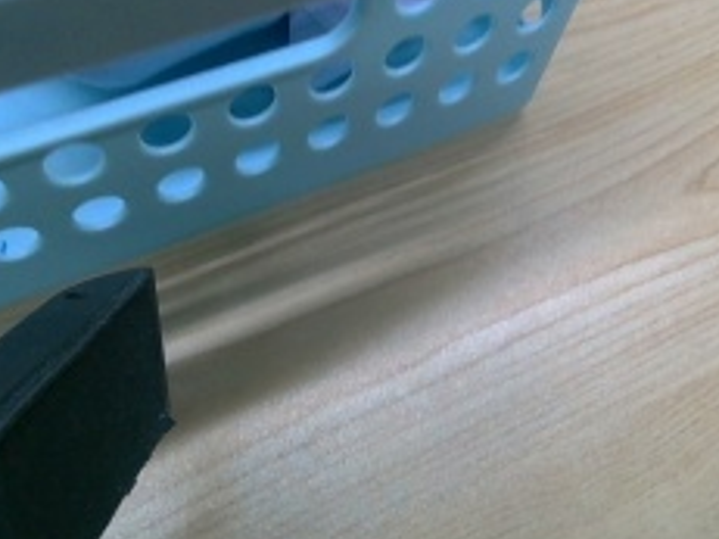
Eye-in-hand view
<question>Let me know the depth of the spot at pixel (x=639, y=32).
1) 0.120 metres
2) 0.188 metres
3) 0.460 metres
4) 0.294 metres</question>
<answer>2) 0.188 metres</answer>
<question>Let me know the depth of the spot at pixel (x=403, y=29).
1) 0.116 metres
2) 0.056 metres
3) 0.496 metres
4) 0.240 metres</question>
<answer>1) 0.116 metres</answer>
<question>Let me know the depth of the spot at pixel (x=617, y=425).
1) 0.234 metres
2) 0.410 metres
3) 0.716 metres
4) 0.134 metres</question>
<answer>4) 0.134 metres</answer>
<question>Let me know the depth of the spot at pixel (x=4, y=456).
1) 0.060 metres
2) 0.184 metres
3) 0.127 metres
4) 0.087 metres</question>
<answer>1) 0.060 metres</answer>
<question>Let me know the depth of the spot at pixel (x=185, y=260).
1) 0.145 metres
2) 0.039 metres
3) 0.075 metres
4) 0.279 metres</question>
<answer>1) 0.145 metres</answer>
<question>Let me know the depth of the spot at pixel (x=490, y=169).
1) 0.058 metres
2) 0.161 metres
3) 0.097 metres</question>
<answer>2) 0.161 metres</answer>
